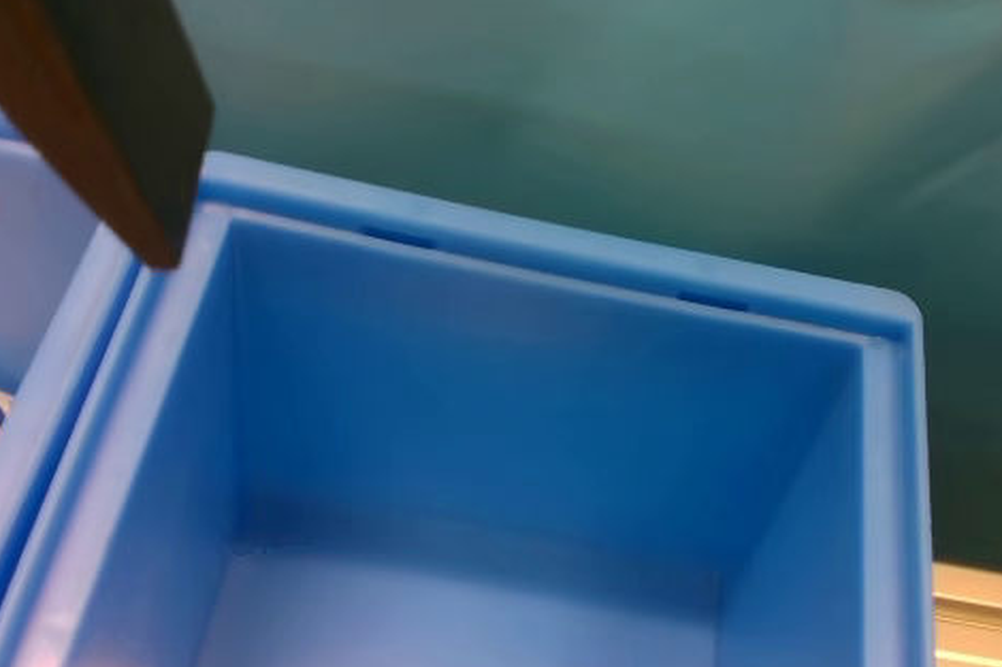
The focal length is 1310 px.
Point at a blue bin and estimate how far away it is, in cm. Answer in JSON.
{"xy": [410, 454], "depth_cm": 33.1}
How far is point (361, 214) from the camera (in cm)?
26.0
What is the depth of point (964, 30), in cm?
40.6
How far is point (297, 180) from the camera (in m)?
0.262
